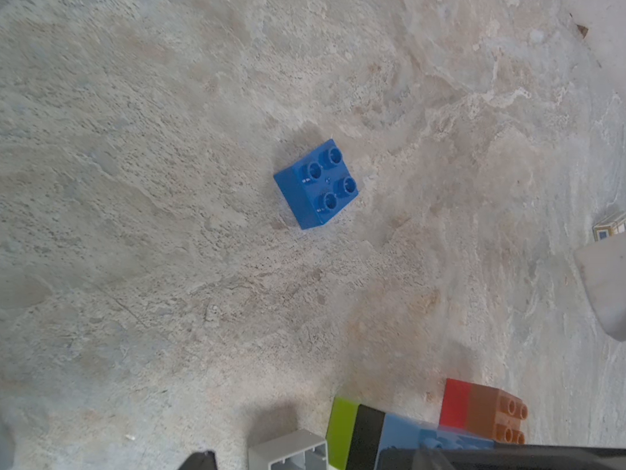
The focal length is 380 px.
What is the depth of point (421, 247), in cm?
25.7
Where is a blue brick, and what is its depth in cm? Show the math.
Location: (315, 184)
Edges: (289, 205), (347, 168)
Apparent size = sqrt((347 - 289)^2 + (205 - 168)^2) = 69 px
Real size: about 3.5 cm
Depth = focal length * real size / apparent size = 380 * 3.5 / 69 = 19.3 cm
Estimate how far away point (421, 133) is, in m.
0.267
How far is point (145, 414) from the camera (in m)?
0.150
